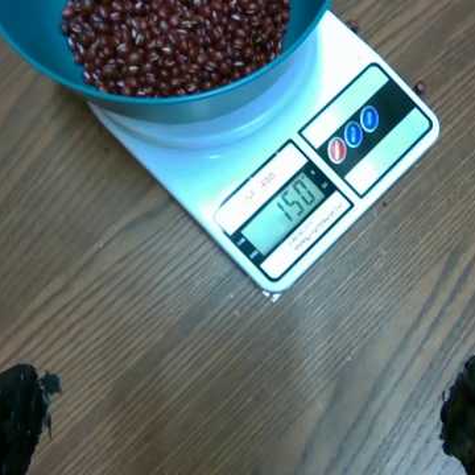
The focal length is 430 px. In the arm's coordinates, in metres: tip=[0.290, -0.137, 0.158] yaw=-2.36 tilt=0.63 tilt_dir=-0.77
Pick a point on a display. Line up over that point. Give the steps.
Display: pixel (292, 205)
Spot straight below the gripper: (255, 343)
Gap right in the picture ~ 0.021 m
Gap up in the picture ~ 0.081 m
Picture right, in the arm's axes = (cos(yaw), sin(yaw)) = (cos(-2.36), sin(-2.36)) = (-0.710, -0.704)
Picture up, in the arm's axes = (-sin(yaw), cos(yaw)) = (0.704, -0.710)
Move = gap right * picture right + gap up * picture up = 0.021 * (-0.710, -0.704) + 0.081 * (0.704, -0.710) = (0.042, -0.072) m
Goal = tip + move = (0.290, -0.137) + (0.042, -0.072) = (0.332, -0.209) m
Length of the move = sqrt(0.042**2 + (-0.072)**2) = 0.083 m
Lined up already (within 0.02 m)? 0.083 >= 0.02, so no
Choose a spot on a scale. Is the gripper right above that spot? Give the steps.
Scale: pixel (276, 170)
Spot straight below the gripper: (255, 343)
Gap right in the picture ~ 0.012 m
Gap up in the picture ~ 0.101 m
Picture right, in the arm's axes = (cos(yaw), sin(yaw)) = (cos(-2.36), sin(-2.36)) = (-0.710, -0.704)
Picture up, in the arm's axes = (-sin(yaw), cos(yaw)) = (0.704, -0.710)
Move = gap right * picture right + gap up * picture up = 0.012 * (-0.710, -0.704) + 0.101 * (0.704, -0.710) = (0.063, -0.080) m
Goal = tip + move = (0.290, -0.137) + (0.063, -0.080) = (0.353, -0.217) m
Length of the move = sqrt(0.063**2 + (-0.080)**2) = 0.102 m
Lined up (within 0.02 m)? 0.102 >= 0.02, so no
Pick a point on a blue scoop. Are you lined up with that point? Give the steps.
Blue scoop: pixel (33, 25)
Spot straight below the gripper: (255, 343)
Gap right in the picture ~ -0.110 m
Gap up in the picture ~ 0.154 m
Picture right, in the arm's axes = (cos(yaw), sin(yaw)) = (cos(-2.36), sin(-2.36)) = (-0.710, -0.704)
Picture up, in the arm's axes = (-sin(yaw), cos(yaw)) = (0.704, -0.710)
Move = gap right * picture right + gap up * picture up = -0.110 * (-0.710, -0.704) + 0.154 * (0.704, -0.710) = (0.187, -0.032) m
Goal = tip + move = (0.290, -0.137) + (0.187, -0.032) = (0.477, -0.169) m
Length of the move = sqrt(0.187**2 + (-0.032)**2) = 0.190 m
Lined up (within 0.02 m)? 0.190 >= 0.02, so no
